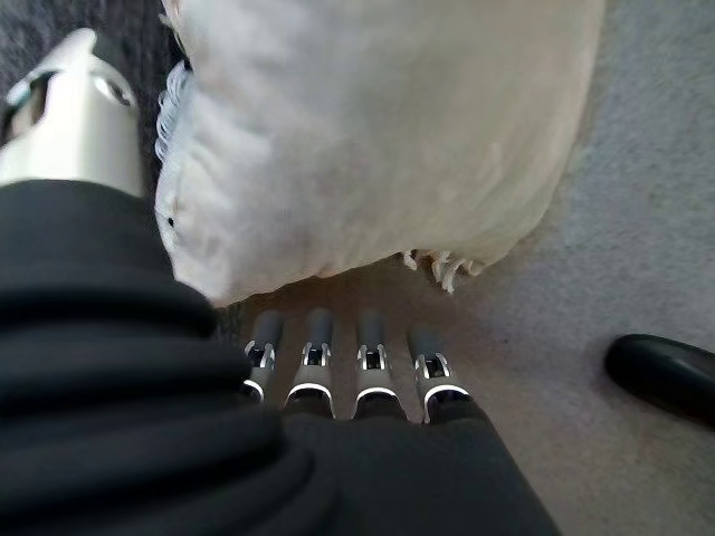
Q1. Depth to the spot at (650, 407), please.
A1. 35.2 centimeters.

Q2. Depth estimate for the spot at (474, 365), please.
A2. 42.2 centimeters.

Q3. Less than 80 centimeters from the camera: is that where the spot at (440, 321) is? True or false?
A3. True.

